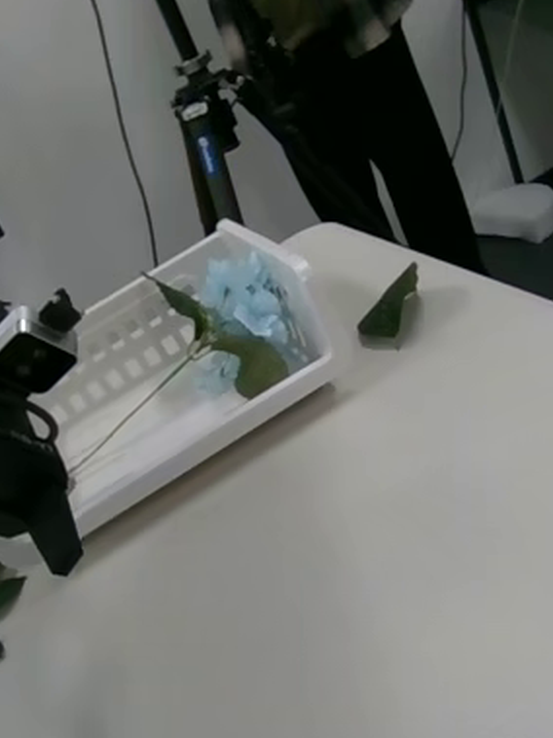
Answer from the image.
Distance of pixel x=300, y=388 from camera < 40 cm?
Options: No | Yes
Answer: No
How far is pixel x=300, y=388 away from pixel x=310, y=466?
Options: 16 cm | 30 cm | 9 cm | 55 cm
Answer: 9 cm
nearer the camera? pixel x=310, y=466 or pixel x=515, y=575
Options: pixel x=310, y=466 | pixel x=515, y=575
Answer: pixel x=515, y=575
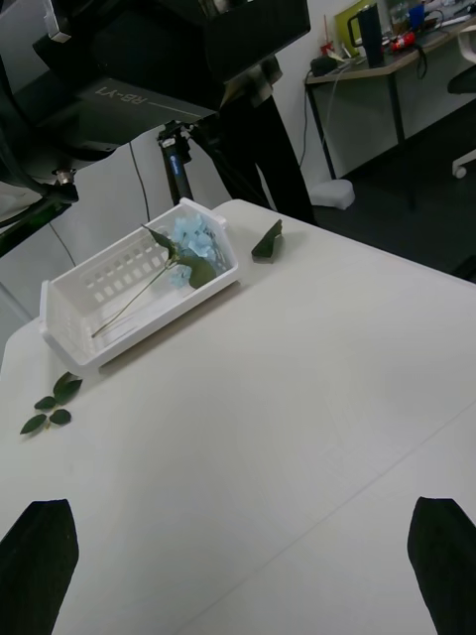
Distance of pixel x=366, y=216 from camera < 500 cm?
Options: Yes | No
Answer: Yes
How far is pixel x=85, y=149 away from pixel x=366, y=216?
Options: 222 cm | 362 cm
Answer: 222 cm
nearer the camera? pixel x=85, y=149 or pixel x=22, y=365
Options: pixel x=22, y=365 | pixel x=85, y=149
Answer: pixel x=85, y=149
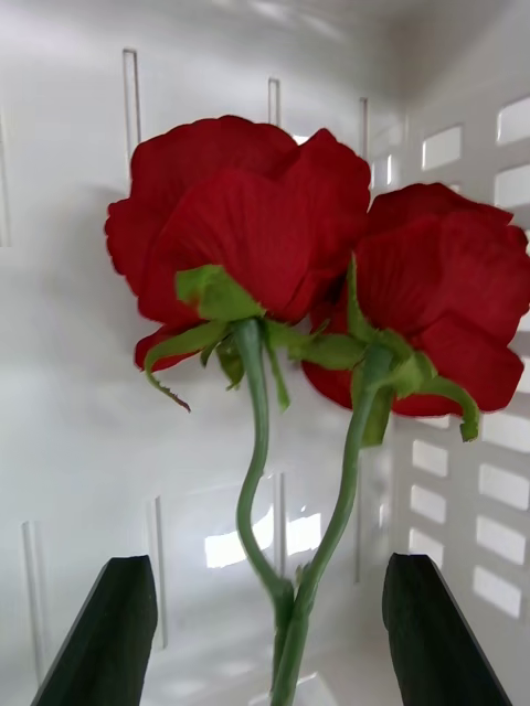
Distance of pixel x=281, y=507 from camera < 50 cm?
Options: Yes | No
Answer: Yes
How far is pixel x=383, y=76 away from pixel x=447, y=504?
Options: 21 cm | 91 cm | 56 cm | 35 cm
Answer: 21 cm
nearer the camera? pixel x=168, y=624 or pixel x=154, y=277
Options: pixel x=154, y=277 | pixel x=168, y=624
Answer: pixel x=154, y=277
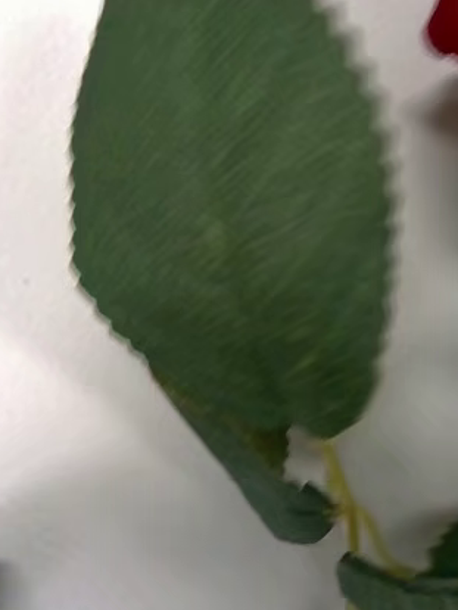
Distance of pixel x=150, y=504 from camera < 7.3 cm?
Options: No | Yes
Answer: No
How far is pixel x=62, y=125 away from pixel x=150, y=504?
Options: 7 cm | 2 cm | 1 cm | 4 cm
Answer: 7 cm
